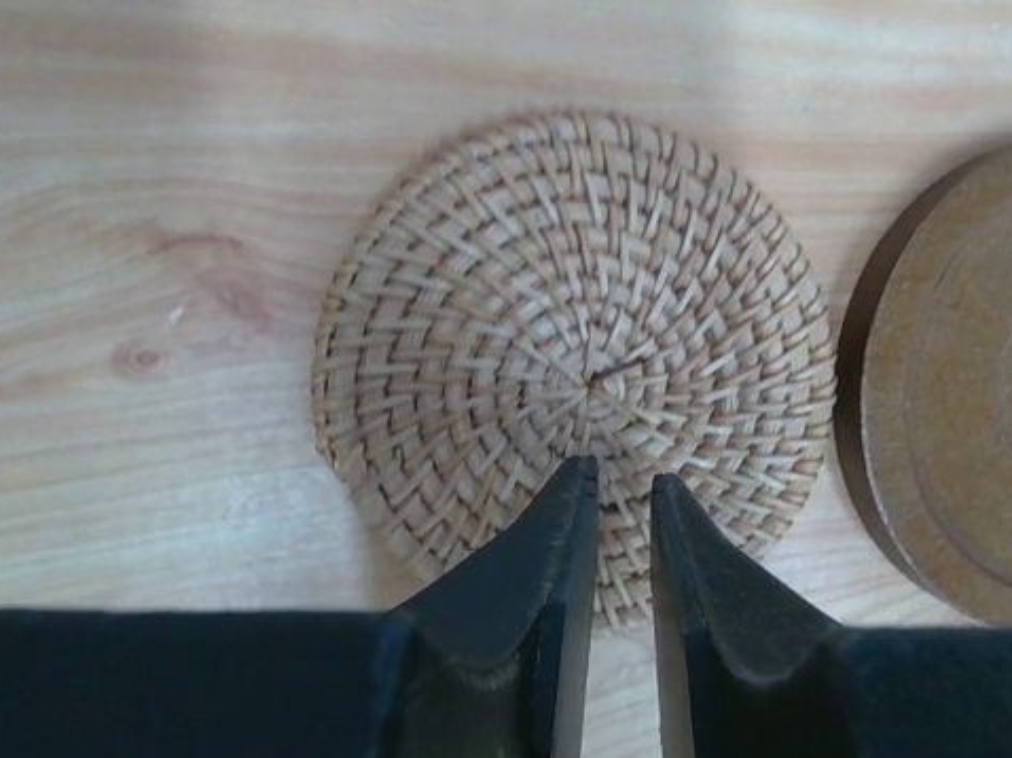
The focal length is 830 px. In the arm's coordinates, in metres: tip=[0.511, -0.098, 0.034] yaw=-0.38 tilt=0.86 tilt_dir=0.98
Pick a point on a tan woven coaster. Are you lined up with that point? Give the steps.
Tan woven coaster: at (574, 348)
Where the gripper would land if lowered straight down: (609, 474)
Offset right in the picture ~ -0.007 m
Offset up in the picture ~ 0.024 m
Picture right, in the arm's axes = (cos(yaw), sin(yaw)) = (cos(-0.38), sin(-0.38)) = (0.929, -0.371)
Picture up, in the arm's axes = (-sin(yaw), cos(yaw)) = (0.371, 0.929)
Move = offset right * picture right + offset up * picture up = -0.007 * (0.929, -0.371) + 0.024 * (0.371, 0.929) = (0.002, 0.025) m
New position = tip + move = (0.511, -0.098) + (0.002, 0.025) = (0.513, -0.073) m
Distance to move = sqrt(0.002**2 + 0.025**2) = 0.025 m
Lined up (within 0.02 m)? 0.025 >= 0.02, so no
